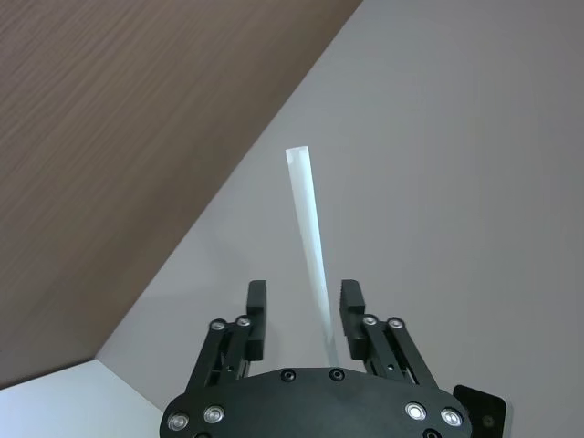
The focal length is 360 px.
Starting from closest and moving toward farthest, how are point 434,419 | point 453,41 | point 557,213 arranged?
point 434,419 < point 557,213 < point 453,41

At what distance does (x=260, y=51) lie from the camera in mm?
551

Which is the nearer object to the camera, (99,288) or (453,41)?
(99,288)

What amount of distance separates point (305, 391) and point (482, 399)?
0.231 meters

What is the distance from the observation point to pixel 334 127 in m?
0.751

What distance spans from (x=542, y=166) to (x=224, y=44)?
0.613 m

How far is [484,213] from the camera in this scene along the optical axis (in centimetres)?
66.8

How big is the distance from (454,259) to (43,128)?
64.1cm

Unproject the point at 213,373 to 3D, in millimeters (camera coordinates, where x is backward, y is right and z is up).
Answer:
(-148, -32, -63)

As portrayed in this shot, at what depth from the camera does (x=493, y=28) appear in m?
0.750

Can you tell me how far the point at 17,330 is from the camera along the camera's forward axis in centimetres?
44.4

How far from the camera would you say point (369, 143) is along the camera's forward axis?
73.2 centimetres

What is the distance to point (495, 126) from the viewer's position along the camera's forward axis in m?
0.703

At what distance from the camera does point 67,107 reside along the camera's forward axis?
315mm

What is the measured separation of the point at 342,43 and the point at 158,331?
0.726 m

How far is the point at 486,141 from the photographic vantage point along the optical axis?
698 millimetres

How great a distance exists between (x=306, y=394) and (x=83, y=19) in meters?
0.317

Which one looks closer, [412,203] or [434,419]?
[434,419]

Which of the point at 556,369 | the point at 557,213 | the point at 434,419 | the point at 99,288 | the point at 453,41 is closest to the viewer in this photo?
the point at 434,419

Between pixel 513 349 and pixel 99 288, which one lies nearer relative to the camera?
pixel 99 288

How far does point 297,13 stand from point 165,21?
301 mm

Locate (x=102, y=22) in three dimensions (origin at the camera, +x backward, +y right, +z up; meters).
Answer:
(-0.295, -0.157, 0.165)

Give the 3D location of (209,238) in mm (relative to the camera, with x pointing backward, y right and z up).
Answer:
(-733, -167, -36)
